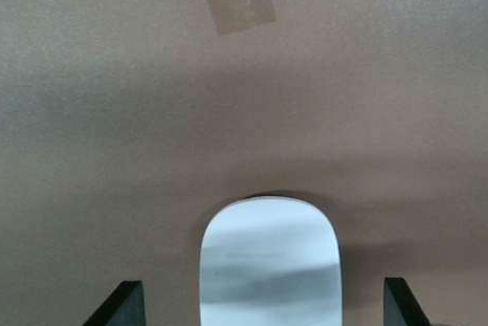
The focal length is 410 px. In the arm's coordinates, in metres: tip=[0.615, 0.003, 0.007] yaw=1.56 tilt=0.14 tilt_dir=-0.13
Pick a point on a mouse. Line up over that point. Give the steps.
Mouse: at (269, 291)
Spot straight below the gripper: (266, 283)
Offset right in the picture ≈ 0.001 m
Offset up in the picture ≈ -0.004 m
Picture right, in the arm's axes = (cos(yaw), sin(yaw)) = (cos(1.56), sin(1.56)) = (0.011, 1.000)
Picture up, in the arm's axes = (-sin(yaw), cos(yaw)) = (-1.000, 0.011)
Move = offset right × picture right + offset up × picture up = 0.001 × (0.011, 1.000) + (-0.004) × (-1.000, 0.011) = (0.004, 0.001) m
New position = tip + move = (0.615, 0.003) + (0.004, 0.001) = (0.619, 0.004) m
Length of the move = √(0.004² + 0.001²) = 0.004 m
Lined up before the move (within 0.02 m)? 0.004 < 0.02, so yes
